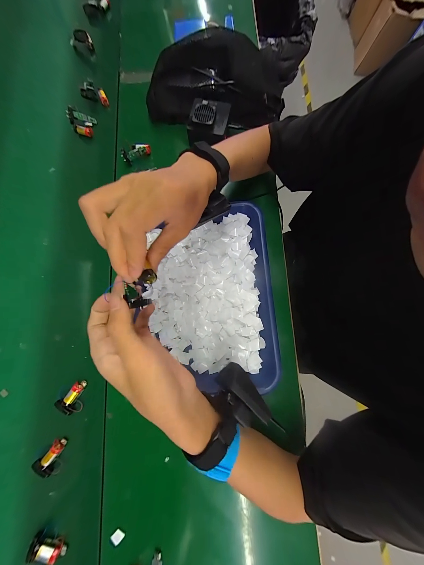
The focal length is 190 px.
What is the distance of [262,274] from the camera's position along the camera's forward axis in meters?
0.345

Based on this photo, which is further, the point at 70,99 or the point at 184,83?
the point at 70,99

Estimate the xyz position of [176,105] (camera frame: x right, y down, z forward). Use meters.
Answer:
(-0.074, -0.375, 0.408)

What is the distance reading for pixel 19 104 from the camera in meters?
0.564

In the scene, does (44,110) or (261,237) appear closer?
(261,237)

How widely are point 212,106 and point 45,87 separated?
57.7 cm

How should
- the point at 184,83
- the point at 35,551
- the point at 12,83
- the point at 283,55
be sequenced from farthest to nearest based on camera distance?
the point at 283,55 → the point at 12,83 → the point at 184,83 → the point at 35,551

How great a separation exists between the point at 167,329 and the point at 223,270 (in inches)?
5.89

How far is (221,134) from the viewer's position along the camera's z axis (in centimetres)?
38.1

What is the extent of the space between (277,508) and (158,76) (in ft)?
2.347

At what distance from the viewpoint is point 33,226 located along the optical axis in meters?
0.514

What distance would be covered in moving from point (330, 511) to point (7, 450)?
498 millimetres

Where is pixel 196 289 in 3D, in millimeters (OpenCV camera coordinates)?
(-28, 14, 356)

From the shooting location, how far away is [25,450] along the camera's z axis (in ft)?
1.083

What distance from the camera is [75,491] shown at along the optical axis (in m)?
0.331

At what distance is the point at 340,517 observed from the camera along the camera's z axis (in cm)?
20.6

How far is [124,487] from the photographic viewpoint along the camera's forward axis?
0.329 m

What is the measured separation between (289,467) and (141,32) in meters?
0.973

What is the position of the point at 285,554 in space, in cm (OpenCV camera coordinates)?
(12.2, 45.3, 32.1)

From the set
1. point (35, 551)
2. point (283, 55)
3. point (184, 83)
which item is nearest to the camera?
point (35, 551)

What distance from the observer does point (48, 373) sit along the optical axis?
0.357m

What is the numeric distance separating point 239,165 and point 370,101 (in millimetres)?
162
